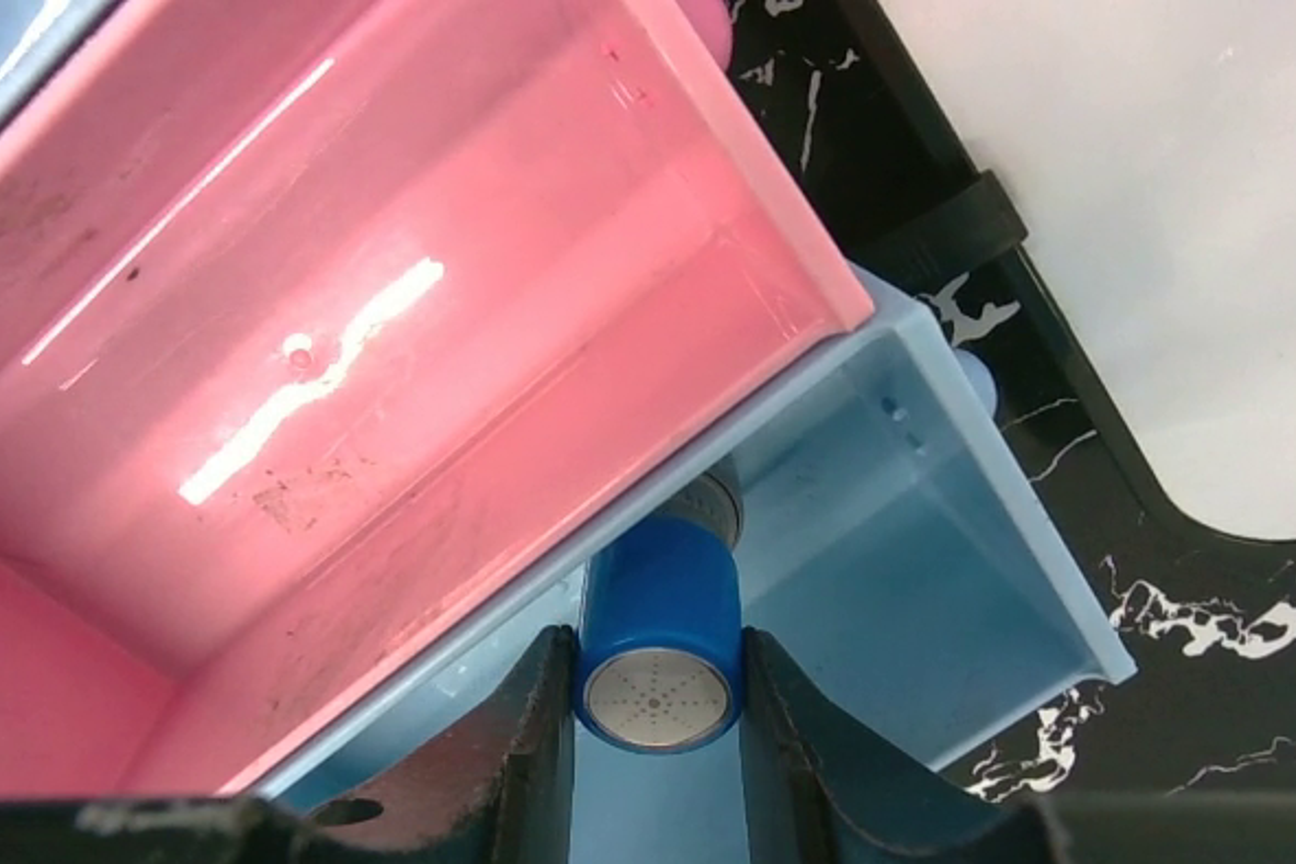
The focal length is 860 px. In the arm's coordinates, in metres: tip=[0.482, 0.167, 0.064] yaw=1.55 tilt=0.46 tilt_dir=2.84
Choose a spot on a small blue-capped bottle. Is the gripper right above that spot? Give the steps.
Small blue-capped bottle: at (658, 639)
Where the gripper would land: (660, 647)
Error right in the image ~ -0.002 m
Error up in the image ~ 0.017 m
Image right, in the arm's axes = (cos(yaw), sin(yaw)) = (cos(1.55), sin(1.55)) = (0.021, 1.000)
Image up, in the arm's axes = (-sin(yaw), cos(yaw)) = (-1.000, 0.021)
Move = error right * image right + error up * image up = -0.002 * (0.021, 1.000) + 0.017 * (-1.000, 0.021) = (-0.017, -0.002) m
New position = tip + move = (0.482, 0.167) + (-0.017, -0.002) = (0.465, 0.165) m
Length of the move = sqrt((-0.017)**2 + (-0.002)**2) = 0.017 m
Lined up (within 0.02 m)? 0.017 < 0.02, so yes
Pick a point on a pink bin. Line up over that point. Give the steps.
Pink bin: at (378, 371)
Where the gripper would land: (660, 647)
Error right in the image ~ -0.050 m
Error up in the image ~ 0.039 m
Image right, in the arm's axes = (cos(yaw), sin(yaw)) = (cos(1.55), sin(1.55)) = (0.021, 1.000)
Image up, in the arm's axes = (-sin(yaw), cos(yaw)) = (-1.000, 0.021)
Move = error right * image right + error up * image up = -0.050 * (0.021, 1.000) + 0.039 * (-1.000, 0.021) = (-0.040, -0.049) m
New position = tip + move = (0.482, 0.167) + (-0.040, -0.049) = (0.442, 0.118) m
Length of the move = sqrt((-0.040)**2 + (-0.049)**2) = 0.063 m
Lined up already (within 0.02 m)? 0.063 >= 0.02, so no
